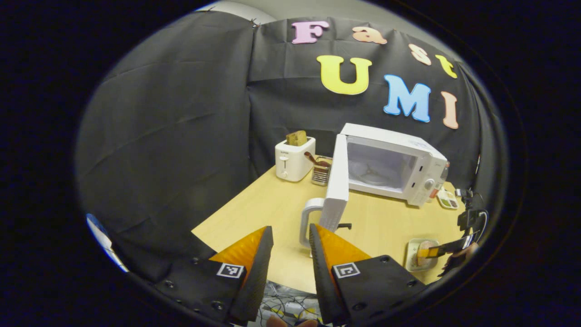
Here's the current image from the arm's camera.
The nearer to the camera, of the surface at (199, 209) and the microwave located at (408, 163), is the microwave located at (408, 163).
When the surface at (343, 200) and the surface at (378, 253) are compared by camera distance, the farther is the surface at (378, 253).
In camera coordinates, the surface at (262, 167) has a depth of 115.1 centimeters.
